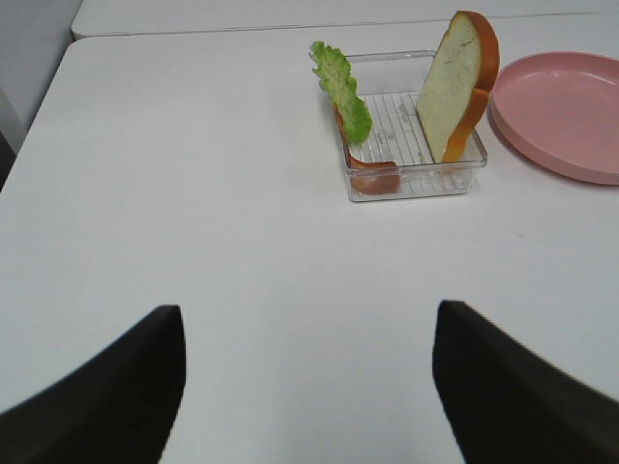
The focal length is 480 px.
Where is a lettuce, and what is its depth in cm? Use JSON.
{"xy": [338, 82], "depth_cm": 50.2}
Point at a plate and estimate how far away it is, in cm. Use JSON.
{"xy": [553, 101], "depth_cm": 56.9}
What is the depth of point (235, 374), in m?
0.361
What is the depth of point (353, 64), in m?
0.557
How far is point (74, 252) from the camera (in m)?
0.435
